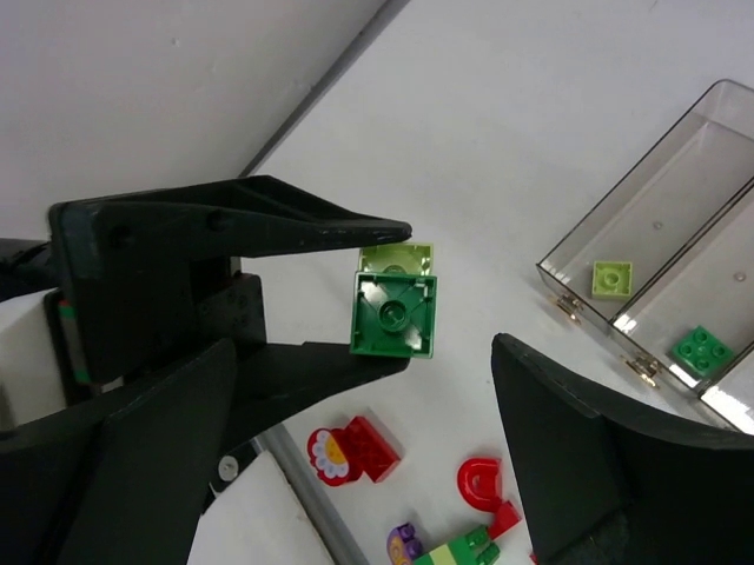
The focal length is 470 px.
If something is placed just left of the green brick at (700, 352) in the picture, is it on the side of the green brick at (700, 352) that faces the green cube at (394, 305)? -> Yes.
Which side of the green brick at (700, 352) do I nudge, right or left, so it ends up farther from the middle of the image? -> Left.
